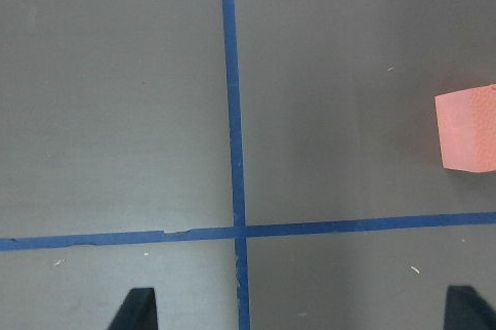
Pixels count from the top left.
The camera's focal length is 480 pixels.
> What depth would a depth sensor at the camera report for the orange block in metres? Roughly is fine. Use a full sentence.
In camera coordinates, the orange block has a depth of 0.34 m.
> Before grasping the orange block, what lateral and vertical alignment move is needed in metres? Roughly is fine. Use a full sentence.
To line the gripper up with the orange block, it should move 0.15 m right and 0.04 m up.
